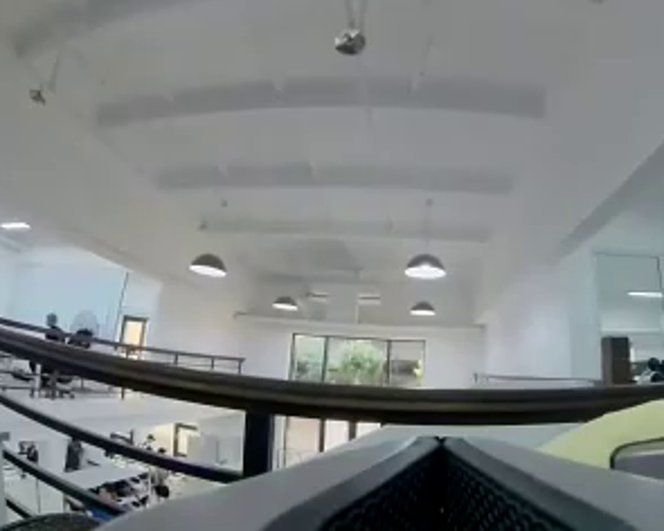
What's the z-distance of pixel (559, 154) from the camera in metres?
2.78 meters
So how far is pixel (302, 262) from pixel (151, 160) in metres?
3.40 meters
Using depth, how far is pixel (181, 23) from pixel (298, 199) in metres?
3.00 meters
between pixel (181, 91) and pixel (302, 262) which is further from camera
pixel (302, 262)
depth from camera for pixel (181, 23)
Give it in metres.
2.97 meters
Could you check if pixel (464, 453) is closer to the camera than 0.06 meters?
no
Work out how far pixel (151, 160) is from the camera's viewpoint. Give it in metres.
5.25 meters
